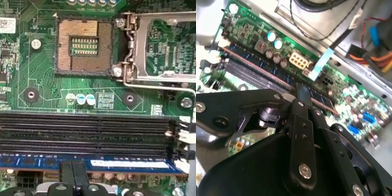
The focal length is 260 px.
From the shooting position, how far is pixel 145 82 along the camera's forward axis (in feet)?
0.672

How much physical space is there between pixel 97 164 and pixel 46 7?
0.390ft

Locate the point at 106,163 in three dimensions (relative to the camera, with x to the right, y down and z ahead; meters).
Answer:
(0.005, 0.046, 0.189)

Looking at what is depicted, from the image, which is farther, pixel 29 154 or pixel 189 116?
pixel 189 116

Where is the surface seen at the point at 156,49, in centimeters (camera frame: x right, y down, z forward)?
(4.3, -3.6, 20.4)

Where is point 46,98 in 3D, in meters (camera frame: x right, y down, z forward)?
(-0.039, 0.000, 0.195)

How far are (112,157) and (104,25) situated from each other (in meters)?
0.097

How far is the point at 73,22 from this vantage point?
0.190 m

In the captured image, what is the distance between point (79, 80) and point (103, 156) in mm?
59

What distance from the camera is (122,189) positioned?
0.683 feet

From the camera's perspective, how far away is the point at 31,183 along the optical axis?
0.189 m

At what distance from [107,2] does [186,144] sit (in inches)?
4.67

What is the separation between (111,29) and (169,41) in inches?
1.77

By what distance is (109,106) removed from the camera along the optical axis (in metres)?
0.203

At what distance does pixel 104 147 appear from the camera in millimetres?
201

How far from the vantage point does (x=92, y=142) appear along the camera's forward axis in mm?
199

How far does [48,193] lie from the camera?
10.8 centimetres

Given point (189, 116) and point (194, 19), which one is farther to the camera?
point (189, 116)

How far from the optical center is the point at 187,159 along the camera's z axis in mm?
197

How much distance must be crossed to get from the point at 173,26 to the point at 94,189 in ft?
0.454
